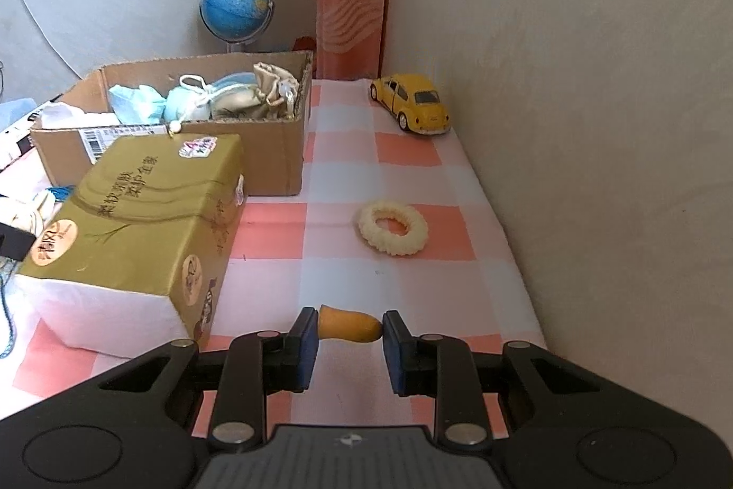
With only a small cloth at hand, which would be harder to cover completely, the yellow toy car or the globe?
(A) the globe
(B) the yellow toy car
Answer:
A
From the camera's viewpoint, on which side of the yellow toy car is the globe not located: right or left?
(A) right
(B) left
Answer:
A
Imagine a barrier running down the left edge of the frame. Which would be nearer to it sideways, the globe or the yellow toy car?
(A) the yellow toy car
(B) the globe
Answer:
B
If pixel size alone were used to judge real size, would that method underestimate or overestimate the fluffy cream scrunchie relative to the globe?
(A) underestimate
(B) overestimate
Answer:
B
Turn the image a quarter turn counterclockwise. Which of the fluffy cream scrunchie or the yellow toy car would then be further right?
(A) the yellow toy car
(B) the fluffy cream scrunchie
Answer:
B
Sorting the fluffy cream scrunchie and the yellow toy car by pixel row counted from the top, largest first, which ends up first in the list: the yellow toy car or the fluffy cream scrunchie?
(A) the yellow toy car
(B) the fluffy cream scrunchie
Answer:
B
